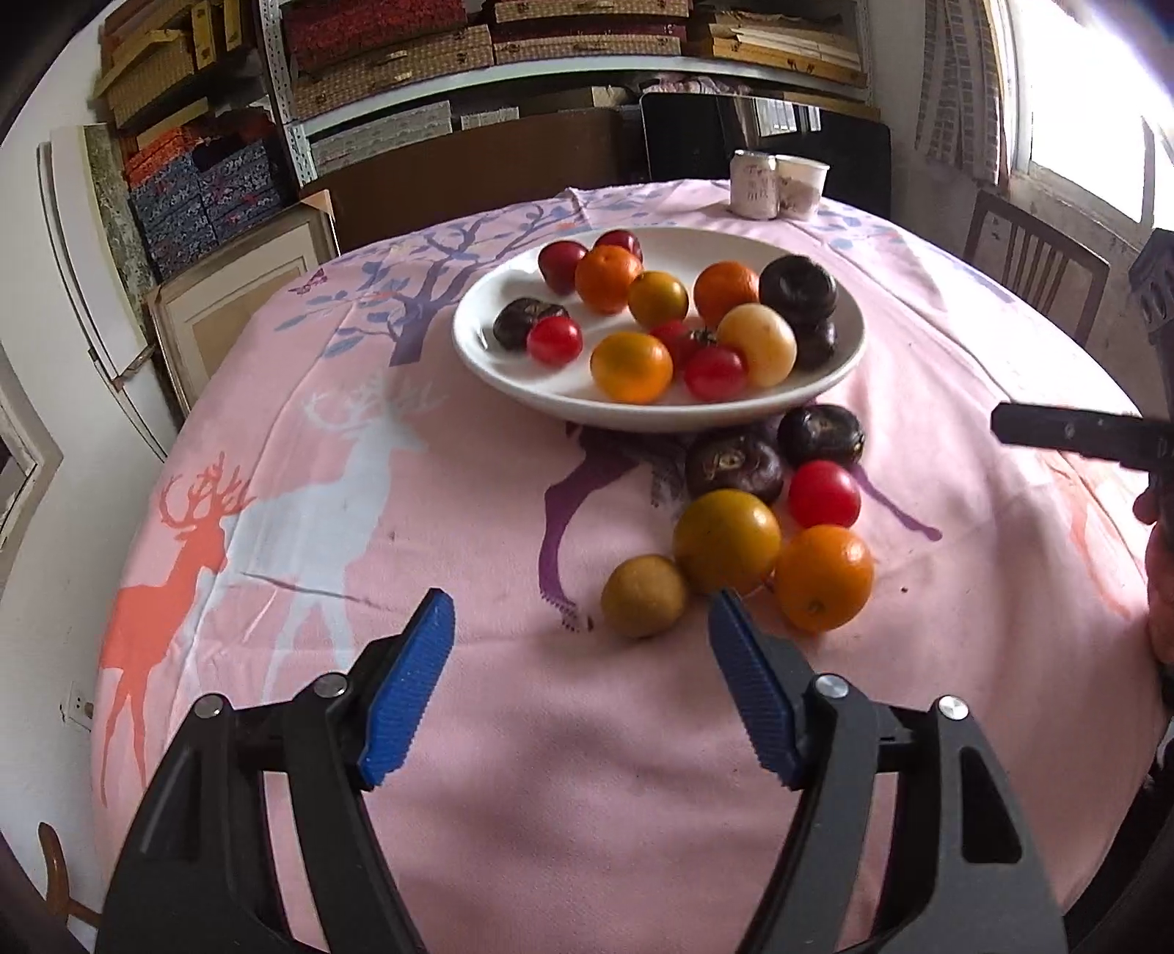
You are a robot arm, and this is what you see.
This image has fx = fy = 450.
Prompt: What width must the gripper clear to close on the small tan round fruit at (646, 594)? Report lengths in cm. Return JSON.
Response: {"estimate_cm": 2.8}

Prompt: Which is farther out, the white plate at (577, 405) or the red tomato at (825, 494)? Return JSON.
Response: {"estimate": "white plate"}

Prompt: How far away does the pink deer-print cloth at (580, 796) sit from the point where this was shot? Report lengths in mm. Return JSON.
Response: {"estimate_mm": 112}

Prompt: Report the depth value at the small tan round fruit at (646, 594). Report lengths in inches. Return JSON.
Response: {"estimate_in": 5.4}

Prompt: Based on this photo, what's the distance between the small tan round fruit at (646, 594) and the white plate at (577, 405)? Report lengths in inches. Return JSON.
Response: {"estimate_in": 3.4}

